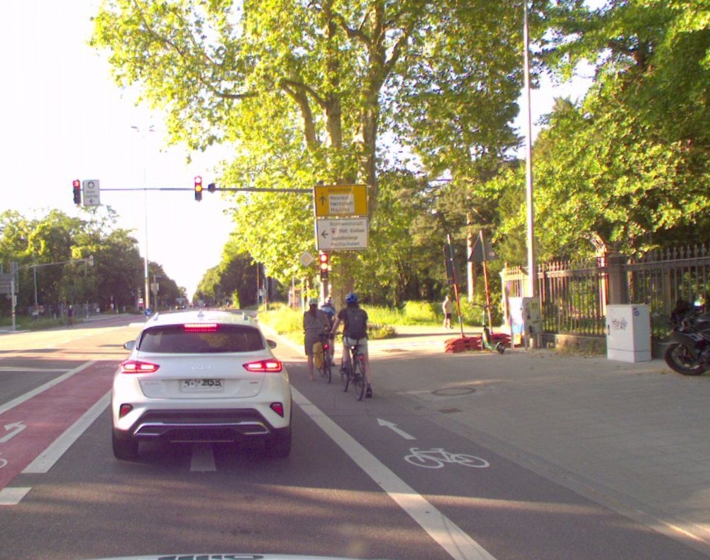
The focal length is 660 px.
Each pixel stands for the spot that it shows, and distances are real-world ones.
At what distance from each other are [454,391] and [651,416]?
3.33 m

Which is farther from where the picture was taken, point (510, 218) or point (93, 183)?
point (93, 183)

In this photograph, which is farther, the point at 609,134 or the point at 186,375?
the point at 609,134

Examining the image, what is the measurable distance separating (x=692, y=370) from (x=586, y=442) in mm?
4644

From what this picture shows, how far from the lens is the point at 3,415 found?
8.61m

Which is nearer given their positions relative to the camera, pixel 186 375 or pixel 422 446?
pixel 186 375

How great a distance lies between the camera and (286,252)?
2390 cm

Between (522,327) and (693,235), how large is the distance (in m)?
21.7

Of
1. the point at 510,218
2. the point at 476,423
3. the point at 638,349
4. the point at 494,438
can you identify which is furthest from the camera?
the point at 510,218

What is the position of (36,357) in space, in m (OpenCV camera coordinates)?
(-9.67, 2.31, 18.50)

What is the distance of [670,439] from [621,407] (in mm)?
1754

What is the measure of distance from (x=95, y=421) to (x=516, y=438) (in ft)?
17.2

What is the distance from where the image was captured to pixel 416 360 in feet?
54.6

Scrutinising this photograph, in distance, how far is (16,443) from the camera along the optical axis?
676 centimetres

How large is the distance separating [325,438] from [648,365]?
7.19 metres

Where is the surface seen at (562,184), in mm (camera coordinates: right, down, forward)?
(4624, -2199, 17308)

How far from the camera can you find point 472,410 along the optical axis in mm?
9770

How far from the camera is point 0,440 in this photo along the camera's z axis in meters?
6.88

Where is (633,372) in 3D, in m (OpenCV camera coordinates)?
(4.32, 1.50, 12.07)

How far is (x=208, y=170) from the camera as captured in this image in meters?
34.5

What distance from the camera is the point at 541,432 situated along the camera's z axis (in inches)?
321

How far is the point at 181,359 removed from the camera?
237 inches

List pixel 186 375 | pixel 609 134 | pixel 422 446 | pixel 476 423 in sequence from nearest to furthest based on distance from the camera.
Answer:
pixel 186 375, pixel 422 446, pixel 476 423, pixel 609 134
